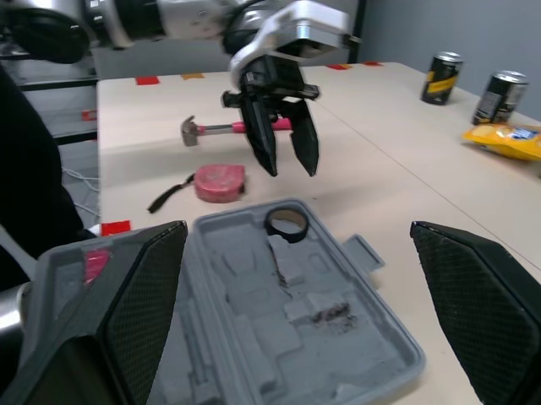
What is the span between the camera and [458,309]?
0.256 feet

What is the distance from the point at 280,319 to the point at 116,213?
0.698 feet

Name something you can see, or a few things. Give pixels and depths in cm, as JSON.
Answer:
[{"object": "roll", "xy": [288, 224], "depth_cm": 32.2}, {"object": "pink-handled hammer", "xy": [213, 129], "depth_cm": 49.4}]

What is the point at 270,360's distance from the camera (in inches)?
8.47

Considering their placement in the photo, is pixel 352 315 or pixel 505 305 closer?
pixel 505 305

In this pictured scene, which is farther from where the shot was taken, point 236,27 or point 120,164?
point 120,164

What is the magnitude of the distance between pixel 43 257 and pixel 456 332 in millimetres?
304

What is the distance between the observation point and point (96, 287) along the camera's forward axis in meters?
0.06

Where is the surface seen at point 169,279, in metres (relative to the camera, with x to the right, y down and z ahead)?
(-0.026, 0.020, 0.086)

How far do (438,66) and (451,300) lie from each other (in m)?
0.65

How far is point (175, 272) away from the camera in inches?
3.58

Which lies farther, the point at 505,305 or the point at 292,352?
the point at 292,352

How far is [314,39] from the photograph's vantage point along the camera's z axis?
23.2 centimetres

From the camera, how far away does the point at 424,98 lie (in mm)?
649

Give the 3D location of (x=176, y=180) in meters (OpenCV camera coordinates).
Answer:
(-0.109, -0.029, 0.396)

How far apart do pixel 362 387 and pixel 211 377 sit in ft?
0.31

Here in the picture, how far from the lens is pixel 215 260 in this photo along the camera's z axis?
28.7 cm

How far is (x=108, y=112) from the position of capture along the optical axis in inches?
21.75
